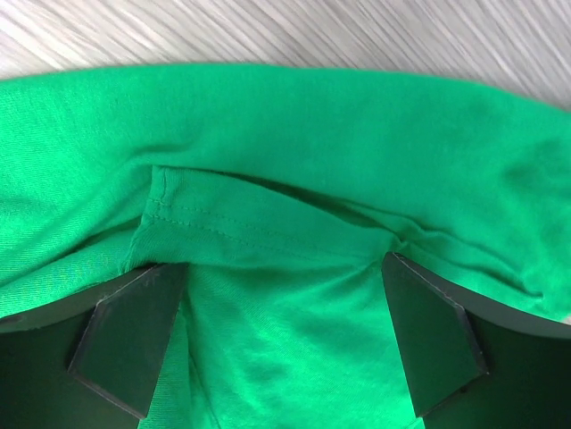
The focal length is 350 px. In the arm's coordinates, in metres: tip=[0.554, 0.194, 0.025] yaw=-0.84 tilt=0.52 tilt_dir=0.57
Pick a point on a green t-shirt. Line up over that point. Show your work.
Green t-shirt: at (278, 179)
Spot straight below the gripper: (280, 256)
Error right in the image ≈ -0.001 m
Error up in the image ≈ 0.033 m
Image right, in the arm's axes = (cos(yaw), sin(yaw)) = (cos(-0.84), sin(-0.84)) = (0.667, -0.745)
Image up, in the arm's axes = (-sin(yaw), cos(yaw)) = (0.745, 0.667)
Move = error right × image right + error up × image up = -0.001 × (0.667, -0.745) + 0.033 × (0.745, 0.667) = (0.024, 0.023) m
Target = tip + move = (0.554, 0.194) + (0.024, 0.023) = (0.578, 0.217) m
Length of the move = √(0.024² + 0.023²) = 0.033 m
Already lined up (within 0.02 m)? 0.033 ≥ 0.02, so no
